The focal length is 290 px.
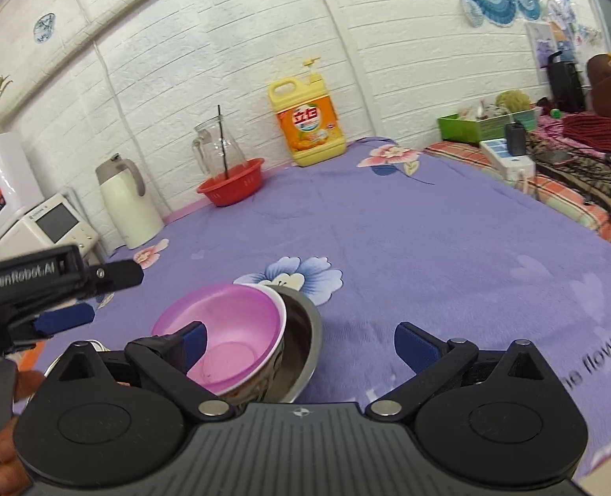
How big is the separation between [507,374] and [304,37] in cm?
88.3

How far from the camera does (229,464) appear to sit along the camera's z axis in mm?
39

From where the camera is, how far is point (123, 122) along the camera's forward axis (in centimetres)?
69.6

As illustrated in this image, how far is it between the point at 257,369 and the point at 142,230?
705mm

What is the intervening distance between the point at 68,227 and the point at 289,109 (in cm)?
74.5

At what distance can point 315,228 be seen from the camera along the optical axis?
0.415 metres

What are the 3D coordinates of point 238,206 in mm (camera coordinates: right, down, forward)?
(-150, -93, 647)

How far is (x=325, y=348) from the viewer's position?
8.83 inches

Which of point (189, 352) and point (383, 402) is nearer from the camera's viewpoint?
point (383, 402)

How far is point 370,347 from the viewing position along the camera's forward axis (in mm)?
209

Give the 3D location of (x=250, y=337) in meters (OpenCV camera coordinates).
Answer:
(-0.047, 0.075, 0.238)

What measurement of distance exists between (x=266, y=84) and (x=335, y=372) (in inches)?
30.37

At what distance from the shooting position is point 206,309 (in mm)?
242

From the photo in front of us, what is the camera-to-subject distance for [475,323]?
186mm

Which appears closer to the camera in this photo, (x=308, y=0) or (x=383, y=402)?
(x=383, y=402)

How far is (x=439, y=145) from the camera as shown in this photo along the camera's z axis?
0.790 meters

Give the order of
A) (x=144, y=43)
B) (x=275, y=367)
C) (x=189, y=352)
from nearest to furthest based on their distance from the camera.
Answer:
(x=189, y=352), (x=275, y=367), (x=144, y=43)

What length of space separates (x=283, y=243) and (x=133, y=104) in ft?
2.255

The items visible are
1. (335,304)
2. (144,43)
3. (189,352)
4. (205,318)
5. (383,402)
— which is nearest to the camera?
(383,402)

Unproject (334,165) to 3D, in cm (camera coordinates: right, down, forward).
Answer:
(6.6, -18.8, 64.7)

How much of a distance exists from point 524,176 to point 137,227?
3.095 feet

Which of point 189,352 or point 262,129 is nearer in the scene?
point 189,352

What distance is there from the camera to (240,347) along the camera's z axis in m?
0.236
